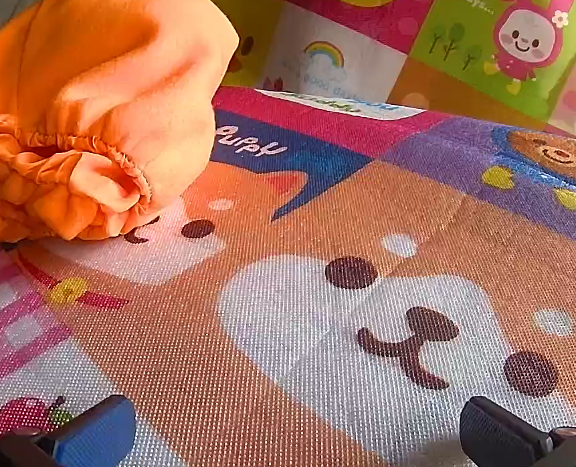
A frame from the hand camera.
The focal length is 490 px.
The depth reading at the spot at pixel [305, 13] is 0.617 metres.
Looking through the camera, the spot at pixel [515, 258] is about 0.218 metres away.
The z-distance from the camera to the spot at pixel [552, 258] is 0.215 metres.
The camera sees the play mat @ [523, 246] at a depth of 0.226 metres.
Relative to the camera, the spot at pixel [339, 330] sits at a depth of 0.186 metres.
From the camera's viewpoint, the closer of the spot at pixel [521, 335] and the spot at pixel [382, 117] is the spot at pixel [521, 335].
